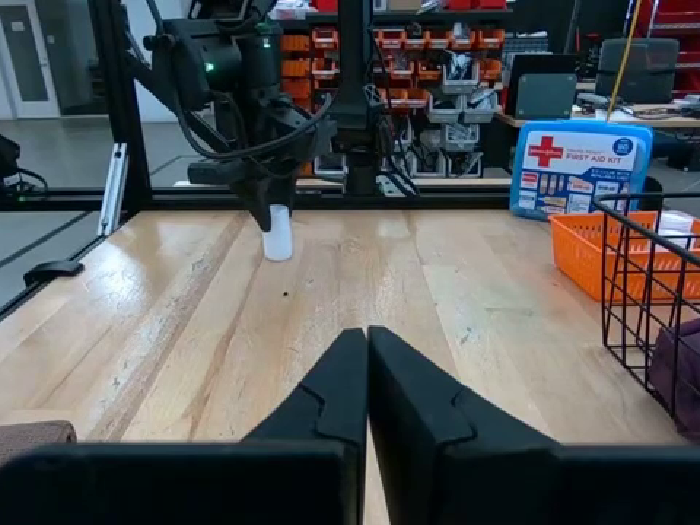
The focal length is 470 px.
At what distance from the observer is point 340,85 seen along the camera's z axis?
67.3 cm

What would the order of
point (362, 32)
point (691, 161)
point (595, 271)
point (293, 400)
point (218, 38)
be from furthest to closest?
point (691, 161) > point (362, 32) > point (595, 271) > point (218, 38) > point (293, 400)

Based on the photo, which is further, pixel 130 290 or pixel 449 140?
pixel 449 140

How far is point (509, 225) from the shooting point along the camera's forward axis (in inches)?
26.93

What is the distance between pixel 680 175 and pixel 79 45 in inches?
213.29

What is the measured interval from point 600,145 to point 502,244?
18.4 cm

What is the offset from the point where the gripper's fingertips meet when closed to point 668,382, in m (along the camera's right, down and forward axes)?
(0.210, 0.062, 0.221)

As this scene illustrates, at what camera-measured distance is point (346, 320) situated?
44.5 cm

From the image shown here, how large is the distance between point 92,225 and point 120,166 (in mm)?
151

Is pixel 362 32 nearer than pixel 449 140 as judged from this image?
Yes

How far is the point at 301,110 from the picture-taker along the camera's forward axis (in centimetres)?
48.7

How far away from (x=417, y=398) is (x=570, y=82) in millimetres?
2603

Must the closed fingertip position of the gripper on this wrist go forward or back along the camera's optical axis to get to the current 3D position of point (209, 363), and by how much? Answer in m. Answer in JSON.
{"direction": "forward", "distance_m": 0.269}

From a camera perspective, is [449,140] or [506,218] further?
[449,140]

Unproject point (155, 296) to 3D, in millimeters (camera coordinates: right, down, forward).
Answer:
(-203, 36, 483)

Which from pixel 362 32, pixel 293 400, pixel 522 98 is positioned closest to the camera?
pixel 293 400

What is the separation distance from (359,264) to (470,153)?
214.9cm

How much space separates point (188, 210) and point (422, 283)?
1.383ft

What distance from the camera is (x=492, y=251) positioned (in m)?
0.599

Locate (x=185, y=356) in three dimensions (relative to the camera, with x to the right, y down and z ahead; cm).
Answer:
(-13.8, 7.9, 38.9)

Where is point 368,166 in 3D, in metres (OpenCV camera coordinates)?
(0.027, -0.146, 0.736)

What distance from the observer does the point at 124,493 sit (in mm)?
34

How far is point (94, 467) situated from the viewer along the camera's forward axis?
3.3cm

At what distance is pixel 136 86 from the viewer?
2.319 feet

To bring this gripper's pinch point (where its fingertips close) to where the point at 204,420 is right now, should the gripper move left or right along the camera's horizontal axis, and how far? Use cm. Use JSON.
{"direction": "left", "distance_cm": 10.3}

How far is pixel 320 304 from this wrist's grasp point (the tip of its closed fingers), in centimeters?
36.7

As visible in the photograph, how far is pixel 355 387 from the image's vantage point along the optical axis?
74mm
